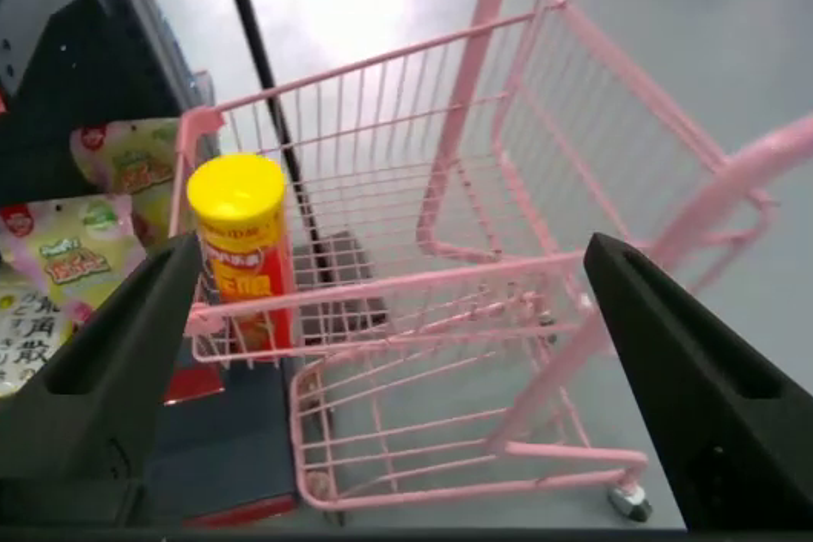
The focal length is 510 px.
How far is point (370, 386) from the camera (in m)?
1.095
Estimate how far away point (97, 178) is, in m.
0.688
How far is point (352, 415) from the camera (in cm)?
104.4
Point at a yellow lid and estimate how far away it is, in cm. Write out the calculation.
Location: (236, 186)
Endpoints: (187, 188), (284, 188)
Size in the image = 284 - 187 = 97 px
Physical size ≈ 7.0 cm
Depth = focal length * physical size / size in the image = 510 * 7.0 / 97 = 36.8 cm
